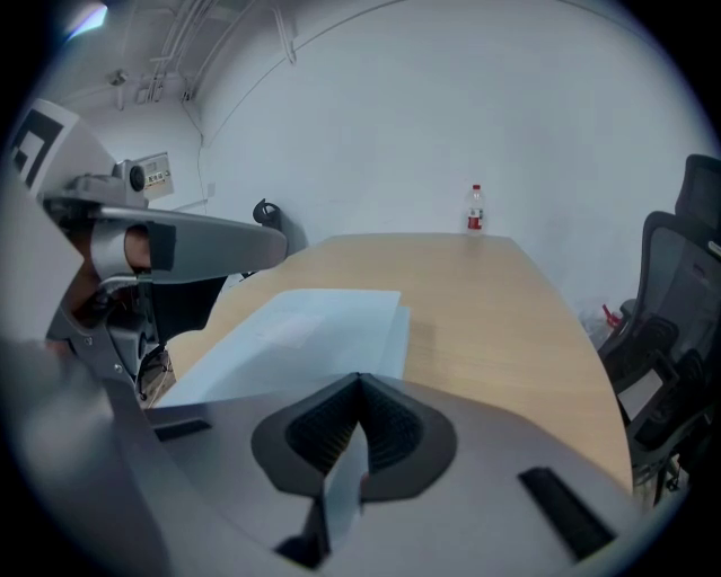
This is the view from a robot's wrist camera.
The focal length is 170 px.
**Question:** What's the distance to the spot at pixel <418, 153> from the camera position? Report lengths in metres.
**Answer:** about 0.638 metres

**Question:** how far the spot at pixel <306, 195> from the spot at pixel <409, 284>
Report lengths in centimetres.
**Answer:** about 100.4 centimetres

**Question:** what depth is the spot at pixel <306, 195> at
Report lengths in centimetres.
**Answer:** about 102.7 centimetres

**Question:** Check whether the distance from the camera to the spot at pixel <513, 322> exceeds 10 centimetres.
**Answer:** yes

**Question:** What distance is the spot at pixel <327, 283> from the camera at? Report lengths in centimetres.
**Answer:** about 47.1 centimetres

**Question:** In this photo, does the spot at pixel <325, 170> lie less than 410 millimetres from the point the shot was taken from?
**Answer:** no

